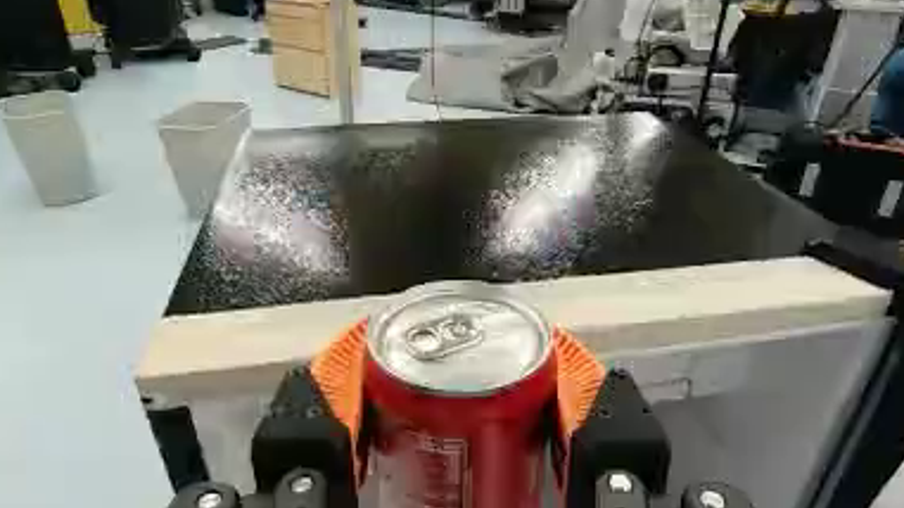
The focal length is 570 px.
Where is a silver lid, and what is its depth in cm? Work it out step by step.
Position in the image: (456, 335)
Opposite edges: (368, 338), (549, 338)
Apparent size = 549 − 368 = 181 px
True size ≈ 5.2 cm
Depth = focal length × true size ÷ apparent size = 570 × 5.2 ÷ 181 = 16.4 cm
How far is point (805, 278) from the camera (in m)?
0.363
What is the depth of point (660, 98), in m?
2.300
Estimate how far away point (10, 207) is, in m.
2.205
